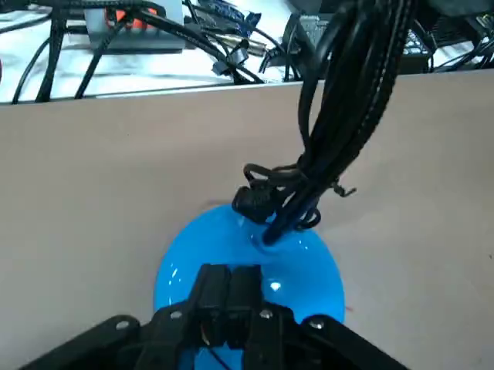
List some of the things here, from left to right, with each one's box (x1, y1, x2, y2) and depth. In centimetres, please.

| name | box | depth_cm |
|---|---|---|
| black cable bundle | [35, 6, 67, 103] | 24.0 |
| gray metal box | [85, 0, 185, 52] | 30.8 |
| blue plate | [154, 205, 345, 369] | 22.9 |
| black cable bundle | [232, 0, 416, 244] | 10.0 |

